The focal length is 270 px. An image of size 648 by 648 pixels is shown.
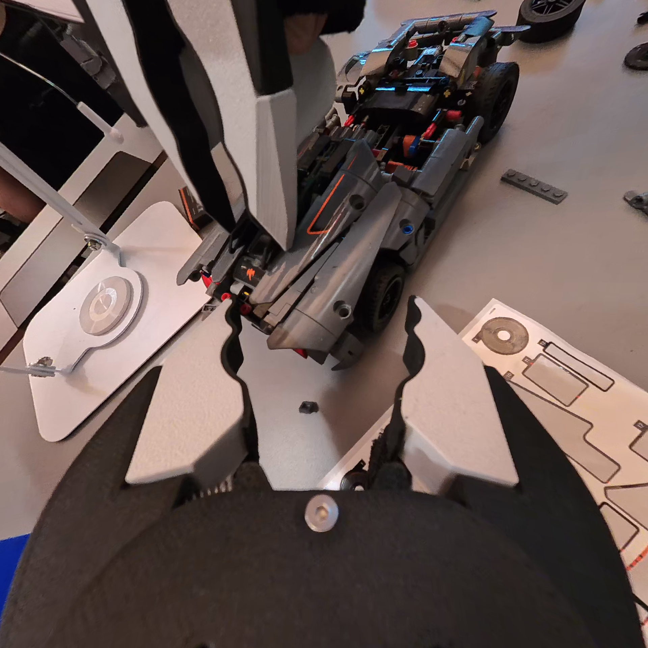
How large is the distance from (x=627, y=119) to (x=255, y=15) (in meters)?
0.249

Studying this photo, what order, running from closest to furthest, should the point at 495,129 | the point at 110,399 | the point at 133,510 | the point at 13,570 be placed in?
the point at 133,510
the point at 13,570
the point at 495,129
the point at 110,399

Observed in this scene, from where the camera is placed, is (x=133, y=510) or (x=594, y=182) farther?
(x=594, y=182)

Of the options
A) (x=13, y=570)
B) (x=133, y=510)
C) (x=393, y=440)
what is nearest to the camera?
(x=133, y=510)

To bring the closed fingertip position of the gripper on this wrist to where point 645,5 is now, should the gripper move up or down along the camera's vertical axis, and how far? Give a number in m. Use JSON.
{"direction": "up", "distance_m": 0.219}

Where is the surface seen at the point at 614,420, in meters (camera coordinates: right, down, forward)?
(0.142, 0.047, 0.133)

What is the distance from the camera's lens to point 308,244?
0.135m

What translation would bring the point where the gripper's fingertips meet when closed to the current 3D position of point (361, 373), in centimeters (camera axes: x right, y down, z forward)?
(2.5, 4.8, 2.8)

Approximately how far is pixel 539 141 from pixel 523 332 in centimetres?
14.4

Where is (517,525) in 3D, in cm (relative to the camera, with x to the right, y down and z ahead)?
(3.6, 3.8, 5.1)

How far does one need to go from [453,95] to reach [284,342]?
0.197 metres

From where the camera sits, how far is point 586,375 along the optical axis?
14.2 cm

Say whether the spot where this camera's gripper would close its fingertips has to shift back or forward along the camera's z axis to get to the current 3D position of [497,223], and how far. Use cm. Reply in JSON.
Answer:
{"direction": "forward", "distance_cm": 3.2}

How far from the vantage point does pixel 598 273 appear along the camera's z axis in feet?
0.510

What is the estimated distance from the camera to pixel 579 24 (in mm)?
213

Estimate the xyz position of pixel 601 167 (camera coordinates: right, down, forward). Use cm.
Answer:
(17.7, -10.0, 17.4)

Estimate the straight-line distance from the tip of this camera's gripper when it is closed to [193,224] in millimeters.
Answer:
191

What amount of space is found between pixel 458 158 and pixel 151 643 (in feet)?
0.690

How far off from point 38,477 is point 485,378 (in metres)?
0.356

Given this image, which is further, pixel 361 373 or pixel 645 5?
pixel 645 5

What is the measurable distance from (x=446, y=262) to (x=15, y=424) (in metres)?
0.422

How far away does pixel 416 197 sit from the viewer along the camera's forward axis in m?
0.150

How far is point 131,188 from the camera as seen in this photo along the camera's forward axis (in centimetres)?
34.4

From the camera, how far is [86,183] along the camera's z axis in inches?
15.16

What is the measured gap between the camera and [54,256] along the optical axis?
34.9 cm

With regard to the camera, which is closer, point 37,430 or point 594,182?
point 594,182

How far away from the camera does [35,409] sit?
0.852 feet
